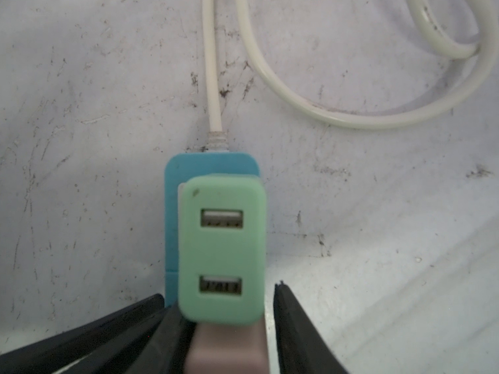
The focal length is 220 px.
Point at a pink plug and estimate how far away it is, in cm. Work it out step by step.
Position in the image: (226, 351)
Edges: (191, 344), (267, 344)
Size in pixels = 267 - 191 = 76 px
Physical size: about 2.4 cm
Distance from the camera = focal length * physical size / size in pixels = 220 * 2.4 / 76 = 6.9 cm
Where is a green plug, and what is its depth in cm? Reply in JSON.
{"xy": [221, 250], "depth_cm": 6.4}
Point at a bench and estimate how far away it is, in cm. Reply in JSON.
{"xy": [58, 117], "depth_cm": 15.0}
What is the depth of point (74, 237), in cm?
14.9
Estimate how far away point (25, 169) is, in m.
0.15
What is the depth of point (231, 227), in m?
0.06
